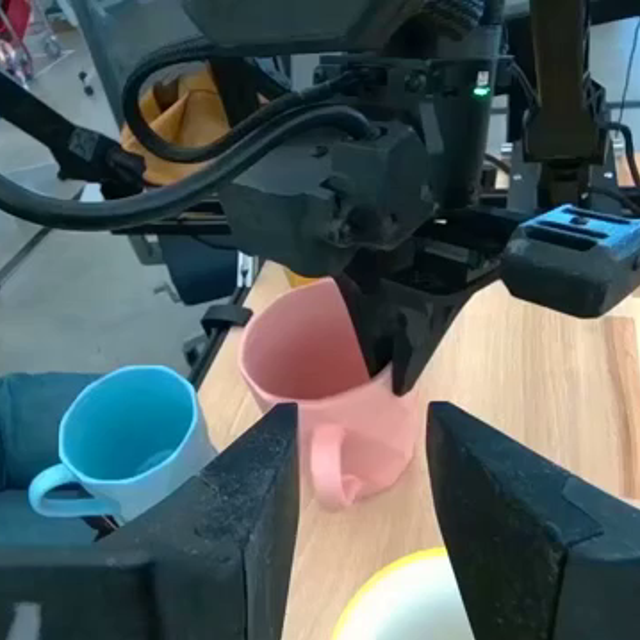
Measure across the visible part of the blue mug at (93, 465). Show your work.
True span ≈ 12.0 cm
Endpoints: (34, 509), (193, 392)
Span in pixels = √((193 - 34)² + (509 - 392)²) = 197 px
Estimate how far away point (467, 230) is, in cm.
21.9
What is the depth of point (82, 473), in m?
0.348
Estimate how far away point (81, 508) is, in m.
0.378
